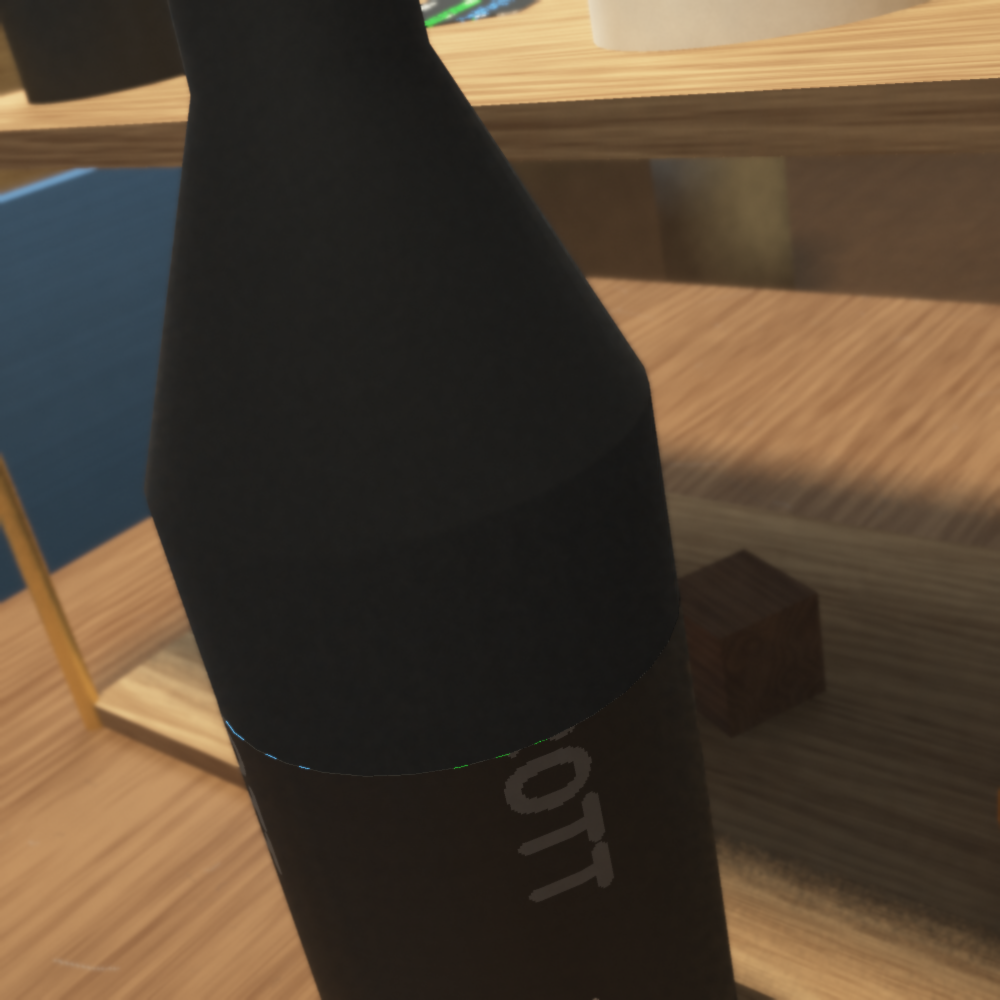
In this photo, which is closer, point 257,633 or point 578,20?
point 257,633

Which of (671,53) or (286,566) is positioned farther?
(671,53)

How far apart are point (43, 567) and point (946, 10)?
34.0cm

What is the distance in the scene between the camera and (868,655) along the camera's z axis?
1.331 feet

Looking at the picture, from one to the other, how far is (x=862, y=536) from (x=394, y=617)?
13.54 inches

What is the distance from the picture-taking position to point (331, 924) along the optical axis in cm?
19.4

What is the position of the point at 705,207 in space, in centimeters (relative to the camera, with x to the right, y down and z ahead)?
(31.5, -44.9, 193.7)

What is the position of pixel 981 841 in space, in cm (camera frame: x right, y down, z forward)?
(12.5, 8.9, 32.7)

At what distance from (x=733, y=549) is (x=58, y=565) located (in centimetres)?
39.8

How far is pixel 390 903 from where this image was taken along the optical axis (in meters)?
0.184

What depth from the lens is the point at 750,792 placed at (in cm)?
35.9

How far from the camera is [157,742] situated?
44.6cm

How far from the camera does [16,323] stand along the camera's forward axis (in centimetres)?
65.5

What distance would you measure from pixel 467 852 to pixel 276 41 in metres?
0.110

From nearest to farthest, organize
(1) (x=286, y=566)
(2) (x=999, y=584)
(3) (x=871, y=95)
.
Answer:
1. (1) (x=286, y=566)
2. (3) (x=871, y=95)
3. (2) (x=999, y=584)

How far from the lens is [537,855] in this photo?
0.180 meters

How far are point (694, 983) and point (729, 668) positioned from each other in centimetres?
16.8

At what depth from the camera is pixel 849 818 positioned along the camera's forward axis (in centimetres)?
34.3

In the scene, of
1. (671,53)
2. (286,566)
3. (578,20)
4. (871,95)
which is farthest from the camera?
(578,20)

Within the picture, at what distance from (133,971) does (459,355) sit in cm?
27.0

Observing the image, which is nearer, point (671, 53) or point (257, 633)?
point (257, 633)

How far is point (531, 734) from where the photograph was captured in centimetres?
17.1

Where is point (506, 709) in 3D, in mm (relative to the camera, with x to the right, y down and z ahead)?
(1, 28, 168)
